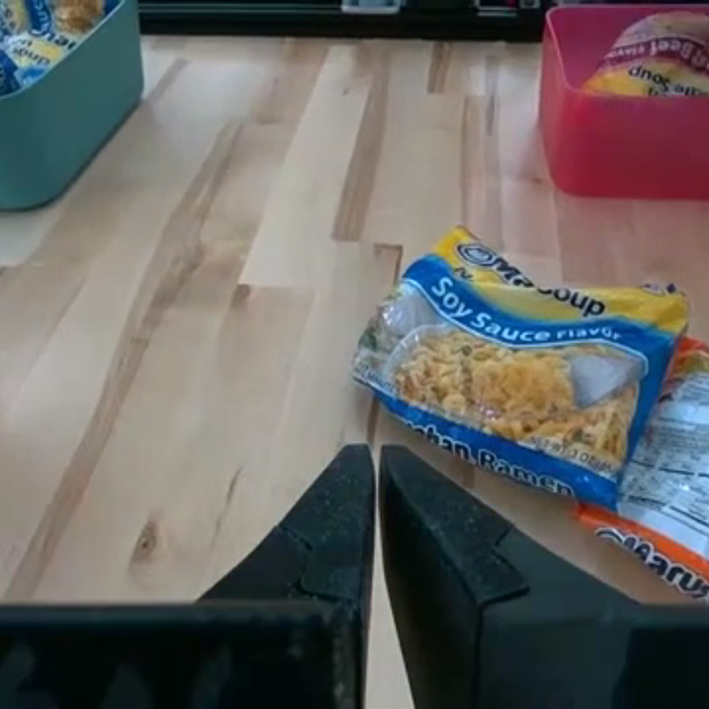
How wide does the hand have to open to take the blue-and-yellow noodle packet at <515, 365>?
A. 5 centimetres
B. 8 centimetres
B
Along the viewing direction, how far away is the teal bin at <6, 148>?
A. 24 centimetres
B. 37 centimetres
B
How long is the blue-and-yellow noodle packet at <515, 365> in actual size?
A. 12 centimetres
B. 19 centimetres
C. 31 centimetres
A
